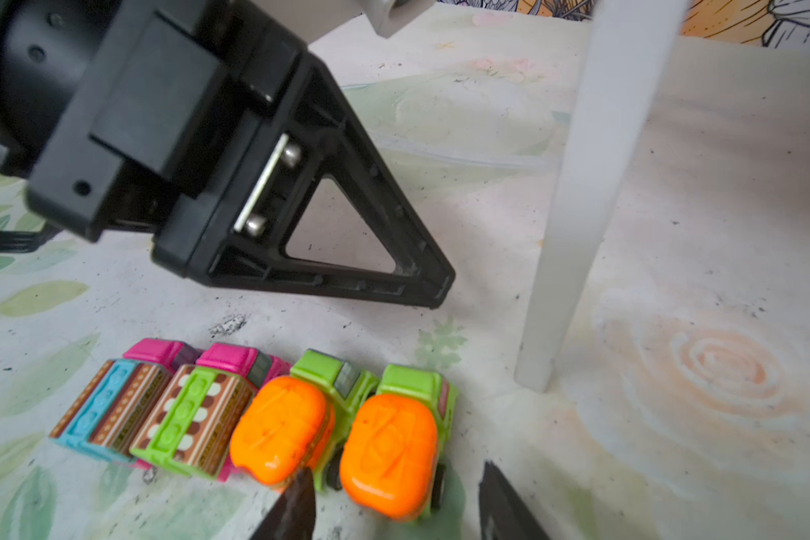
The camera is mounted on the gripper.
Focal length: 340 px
[request] To grasp the orange-and-green plastic toy car located at (401, 429), what opening width is needed?
A. 2.7 cm
B. 1.6 cm
C. 1.0 cm
D. 4.4 cm
[reply] A. 2.7 cm
